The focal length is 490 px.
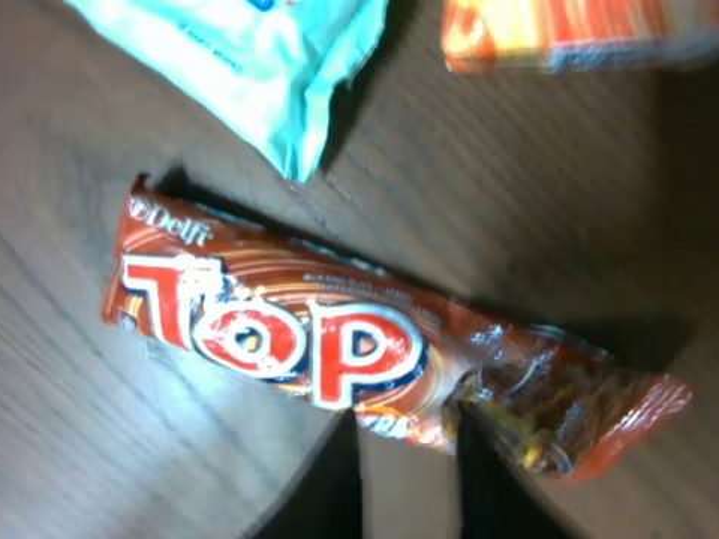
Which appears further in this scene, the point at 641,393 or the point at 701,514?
the point at 701,514

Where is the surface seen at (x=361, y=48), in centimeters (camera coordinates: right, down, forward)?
(0.1, -5.9, 12.9)

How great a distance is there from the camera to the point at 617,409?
13.0cm

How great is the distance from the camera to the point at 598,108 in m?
0.137

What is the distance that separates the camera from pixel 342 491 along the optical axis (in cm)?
6.6

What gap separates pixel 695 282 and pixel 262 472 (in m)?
0.155

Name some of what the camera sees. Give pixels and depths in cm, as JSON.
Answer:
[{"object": "chocolate bar", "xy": [279, 337], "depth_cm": 14.0}, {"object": "counter", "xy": [41, 448], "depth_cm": 18.3}]

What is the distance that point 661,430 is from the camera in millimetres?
149

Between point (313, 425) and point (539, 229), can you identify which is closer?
point (539, 229)

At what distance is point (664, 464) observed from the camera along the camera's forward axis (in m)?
0.151

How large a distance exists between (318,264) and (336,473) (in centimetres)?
8.0

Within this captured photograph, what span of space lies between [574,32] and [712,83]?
0.054 meters

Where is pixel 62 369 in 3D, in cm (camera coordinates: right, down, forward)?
(-10.4, 3.5, 17.7)

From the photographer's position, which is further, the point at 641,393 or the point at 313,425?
the point at 313,425

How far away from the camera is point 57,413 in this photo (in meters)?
0.180

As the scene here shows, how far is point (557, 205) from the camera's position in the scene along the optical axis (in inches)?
5.64

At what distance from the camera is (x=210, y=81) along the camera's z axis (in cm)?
13.2

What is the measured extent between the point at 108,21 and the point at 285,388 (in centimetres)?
11.2
